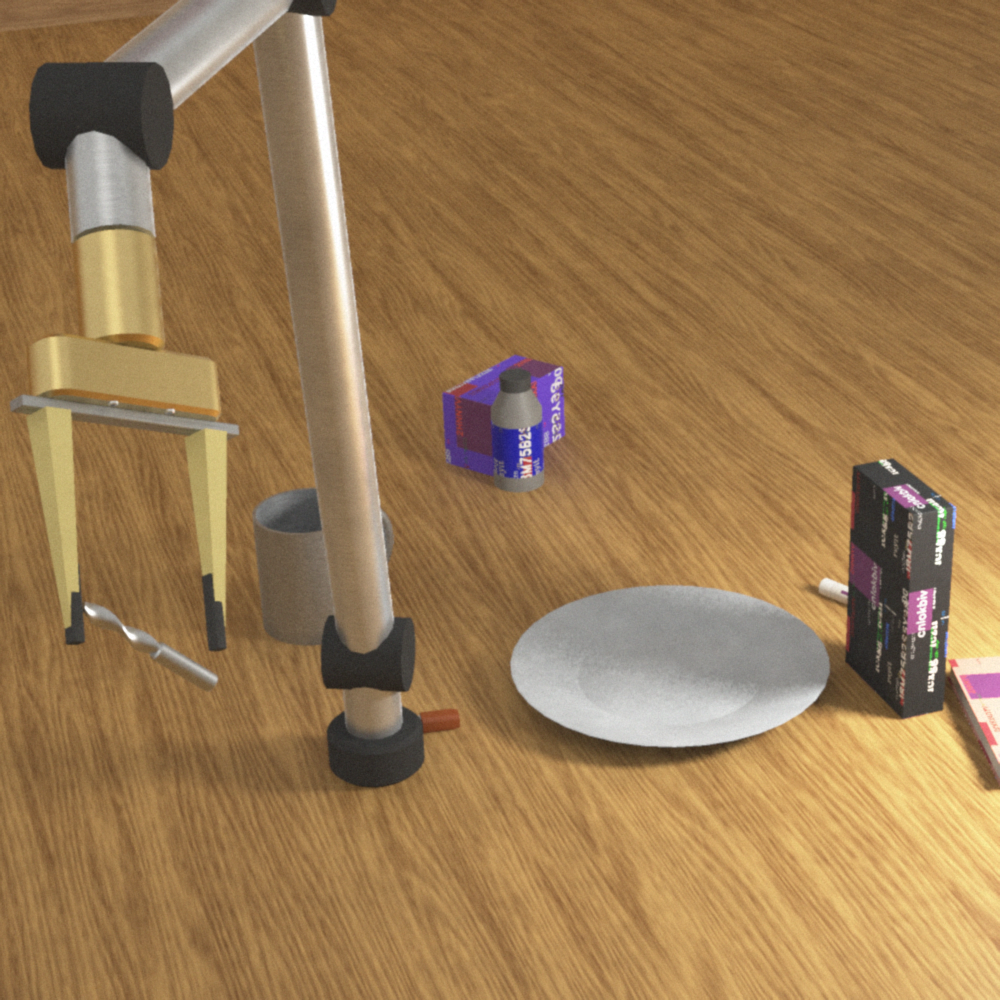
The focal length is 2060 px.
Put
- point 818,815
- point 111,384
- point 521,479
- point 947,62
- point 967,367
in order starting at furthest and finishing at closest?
point 947,62 > point 967,367 > point 521,479 > point 818,815 > point 111,384

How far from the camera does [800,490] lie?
6.415 feet

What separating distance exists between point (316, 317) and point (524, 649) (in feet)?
1.447

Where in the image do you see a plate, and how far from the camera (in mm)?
[670,666], 1662 mm

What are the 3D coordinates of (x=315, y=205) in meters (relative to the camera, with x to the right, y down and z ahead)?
(-0.115, -0.183, 1.280)

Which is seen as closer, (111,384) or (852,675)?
(111,384)

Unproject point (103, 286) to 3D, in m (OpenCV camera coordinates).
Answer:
(-0.199, -0.107, 1.030)

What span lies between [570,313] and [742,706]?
897 millimetres

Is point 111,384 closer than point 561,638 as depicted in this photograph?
Yes

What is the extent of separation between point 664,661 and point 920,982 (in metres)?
0.426

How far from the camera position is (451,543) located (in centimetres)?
188.4

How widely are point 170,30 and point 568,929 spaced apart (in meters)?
0.638

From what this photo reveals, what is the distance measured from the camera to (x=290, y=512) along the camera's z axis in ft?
5.781

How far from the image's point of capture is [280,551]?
169.1 centimetres

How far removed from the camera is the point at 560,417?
2.077 m

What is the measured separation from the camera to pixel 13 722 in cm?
163.2

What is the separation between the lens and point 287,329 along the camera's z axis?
239.8 cm

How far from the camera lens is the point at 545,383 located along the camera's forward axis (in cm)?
204.1
